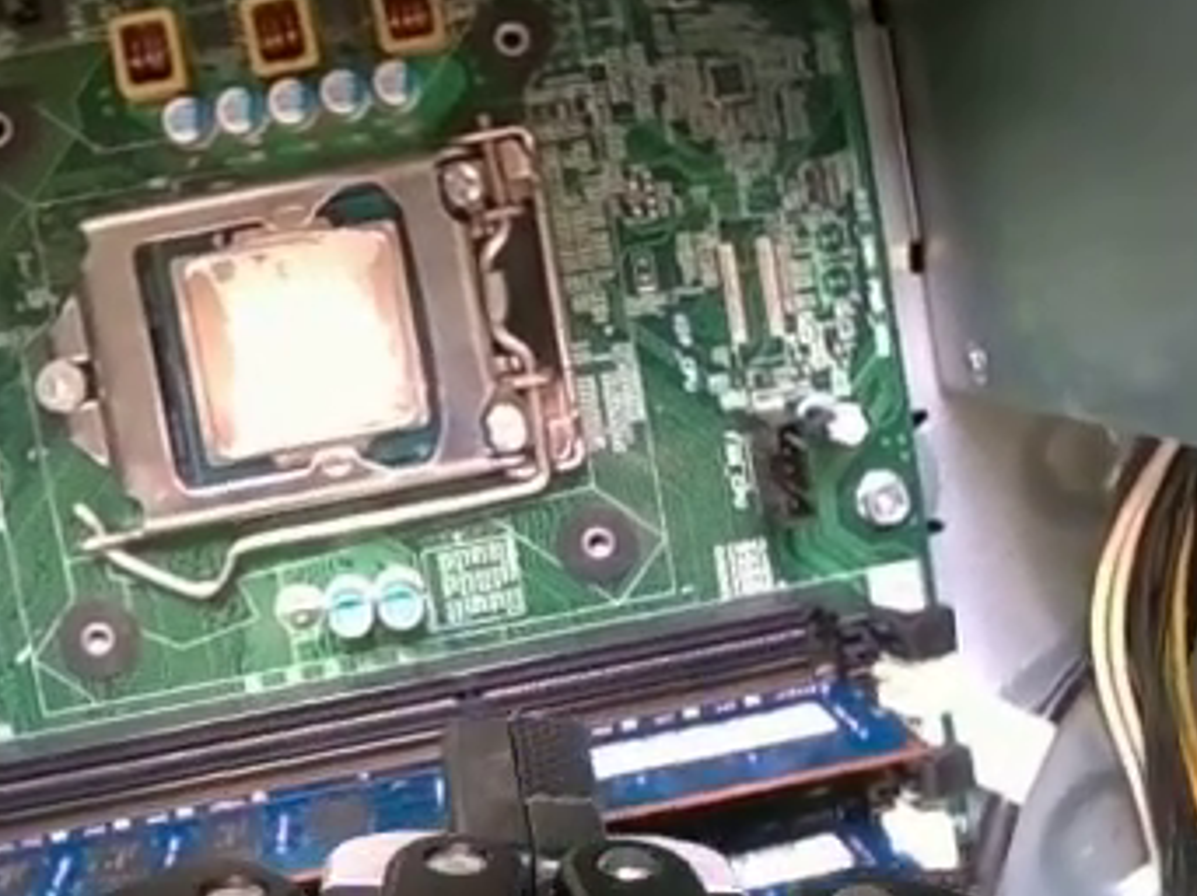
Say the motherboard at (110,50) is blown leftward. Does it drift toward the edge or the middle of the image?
The edge.

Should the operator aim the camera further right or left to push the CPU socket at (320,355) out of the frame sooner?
Right.

